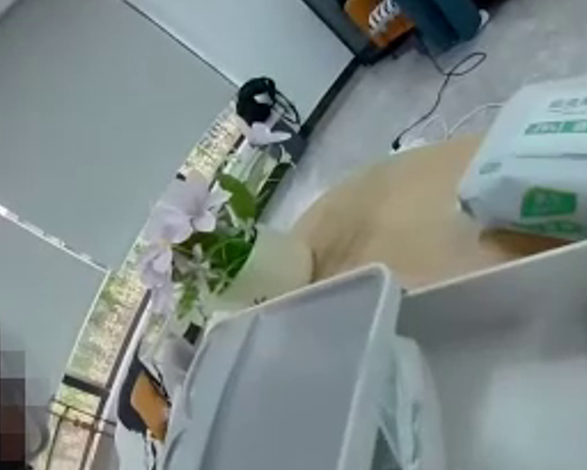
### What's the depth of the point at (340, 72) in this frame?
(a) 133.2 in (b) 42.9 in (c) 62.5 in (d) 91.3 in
(a) 133.2 in

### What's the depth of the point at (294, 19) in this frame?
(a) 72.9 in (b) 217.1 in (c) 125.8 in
(c) 125.8 in

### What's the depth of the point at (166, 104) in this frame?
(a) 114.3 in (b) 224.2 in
(a) 114.3 in

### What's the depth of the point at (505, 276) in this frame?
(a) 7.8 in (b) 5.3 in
(b) 5.3 in

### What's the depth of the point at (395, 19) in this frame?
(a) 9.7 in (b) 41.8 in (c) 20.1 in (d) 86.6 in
(d) 86.6 in

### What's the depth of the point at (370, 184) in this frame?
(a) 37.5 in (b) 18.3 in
(b) 18.3 in

